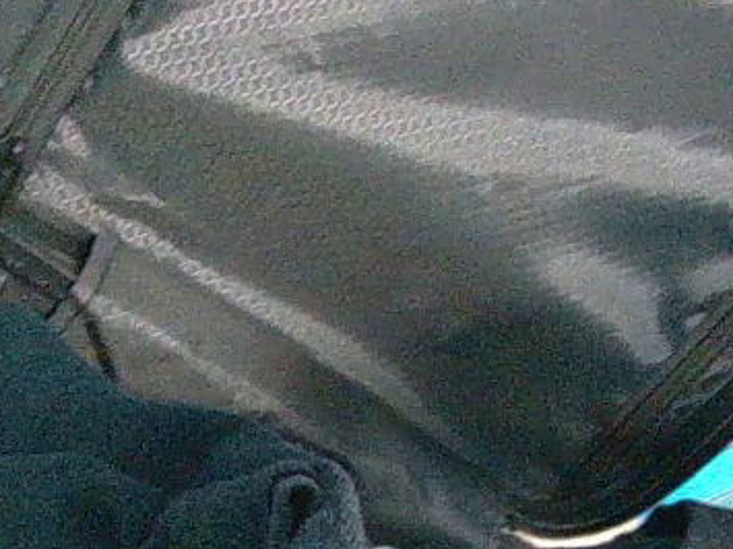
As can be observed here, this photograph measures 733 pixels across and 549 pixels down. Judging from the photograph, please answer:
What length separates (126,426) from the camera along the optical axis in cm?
15.9

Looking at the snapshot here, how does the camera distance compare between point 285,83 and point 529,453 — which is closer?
point 285,83

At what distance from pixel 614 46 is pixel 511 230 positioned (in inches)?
3.10

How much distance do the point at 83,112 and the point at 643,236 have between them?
0.232 metres

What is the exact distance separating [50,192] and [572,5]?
0.203m

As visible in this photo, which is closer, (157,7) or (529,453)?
(157,7)

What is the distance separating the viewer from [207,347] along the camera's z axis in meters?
0.293

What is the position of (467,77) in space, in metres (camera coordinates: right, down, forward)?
(0.037, -0.073, 0.308)

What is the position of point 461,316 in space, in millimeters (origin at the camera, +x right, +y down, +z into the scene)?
(40, 18, 349)

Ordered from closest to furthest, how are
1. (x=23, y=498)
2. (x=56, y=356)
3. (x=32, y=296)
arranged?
(x=23, y=498) → (x=56, y=356) → (x=32, y=296)

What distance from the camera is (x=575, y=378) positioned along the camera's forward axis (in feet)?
1.248

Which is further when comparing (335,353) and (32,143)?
(335,353)

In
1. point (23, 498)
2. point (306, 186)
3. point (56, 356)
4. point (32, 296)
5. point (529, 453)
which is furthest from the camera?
point (529, 453)

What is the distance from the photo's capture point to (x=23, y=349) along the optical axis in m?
0.187

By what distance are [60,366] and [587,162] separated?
230 mm

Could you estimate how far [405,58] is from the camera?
299 millimetres

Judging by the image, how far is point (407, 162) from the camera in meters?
0.314

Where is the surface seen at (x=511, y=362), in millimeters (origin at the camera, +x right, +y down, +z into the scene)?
(64, 40, 367)

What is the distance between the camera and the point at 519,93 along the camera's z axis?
0.317 m

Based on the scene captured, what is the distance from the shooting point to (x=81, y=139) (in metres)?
0.280

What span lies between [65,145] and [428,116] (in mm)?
133

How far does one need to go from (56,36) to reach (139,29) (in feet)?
0.089

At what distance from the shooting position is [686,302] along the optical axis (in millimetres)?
375
